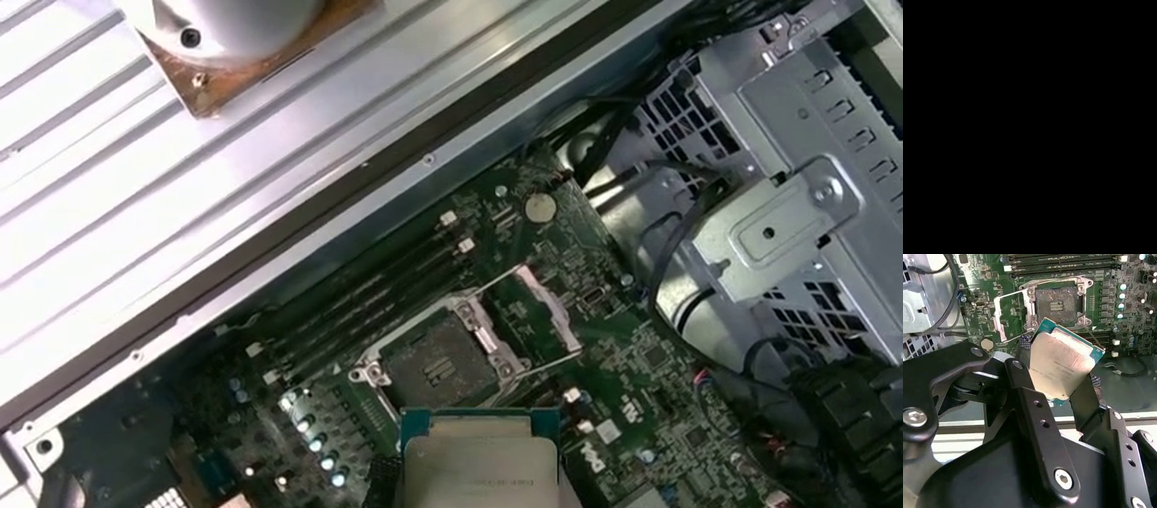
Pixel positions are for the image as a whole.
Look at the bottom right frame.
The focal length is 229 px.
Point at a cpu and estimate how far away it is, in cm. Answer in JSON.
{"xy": [1061, 365], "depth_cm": 14.7}
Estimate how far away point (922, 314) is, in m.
0.26
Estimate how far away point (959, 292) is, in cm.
32.3
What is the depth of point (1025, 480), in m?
0.06
